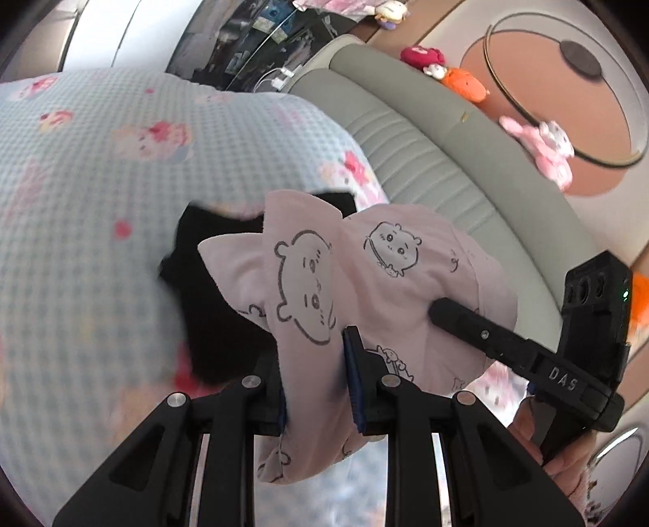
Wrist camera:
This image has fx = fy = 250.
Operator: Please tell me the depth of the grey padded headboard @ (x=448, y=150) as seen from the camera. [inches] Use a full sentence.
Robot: The camera is separated from the grey padded headboard @ (x=448, y=150) by 24.3 inches.
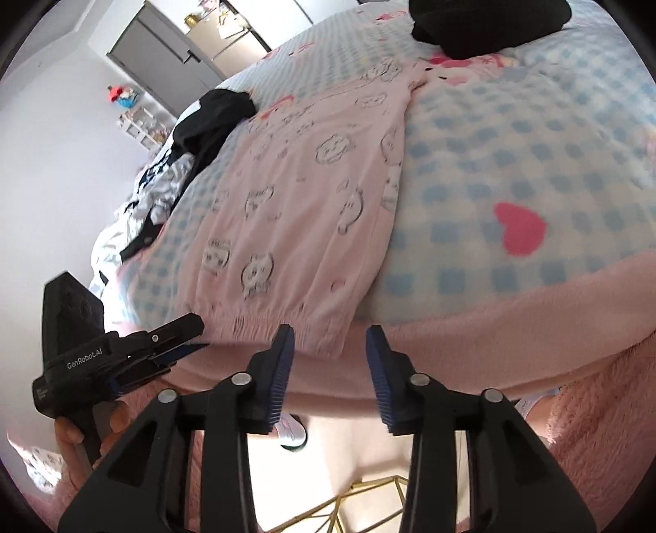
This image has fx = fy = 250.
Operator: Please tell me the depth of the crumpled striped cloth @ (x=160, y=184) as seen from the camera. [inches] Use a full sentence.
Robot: The camera is separated from the crumpled striped cloth @ (x=160, y=184) by 15.4 inches.
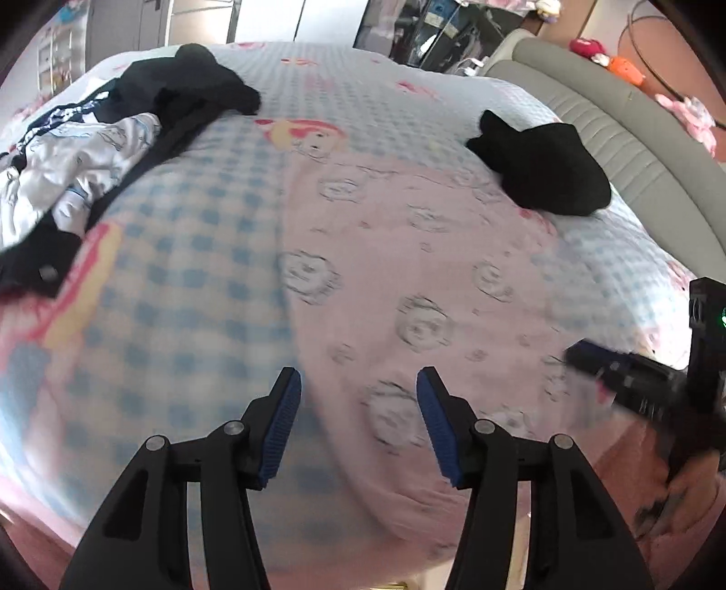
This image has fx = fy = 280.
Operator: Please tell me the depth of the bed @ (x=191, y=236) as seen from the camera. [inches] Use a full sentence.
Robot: The camera is separated from the bed @ (x=191, y=236) by 6.5 inches.
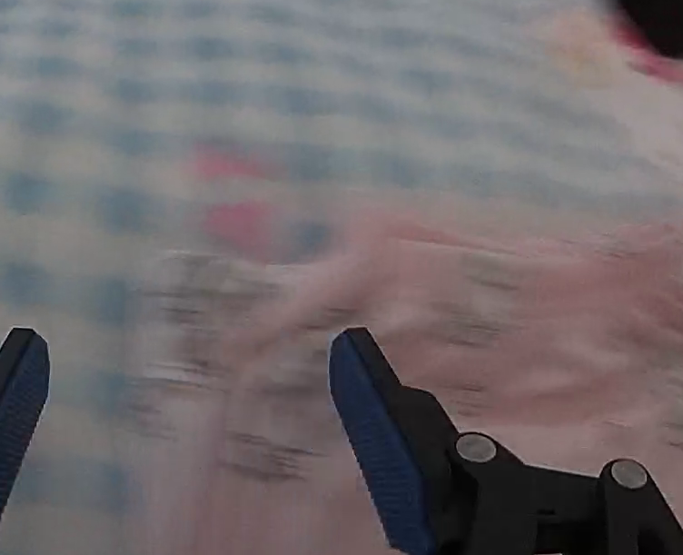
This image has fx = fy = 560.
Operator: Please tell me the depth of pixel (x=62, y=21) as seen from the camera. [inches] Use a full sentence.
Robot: The camera is separated from pixel (x=62, y=21) by 7.2 inches.
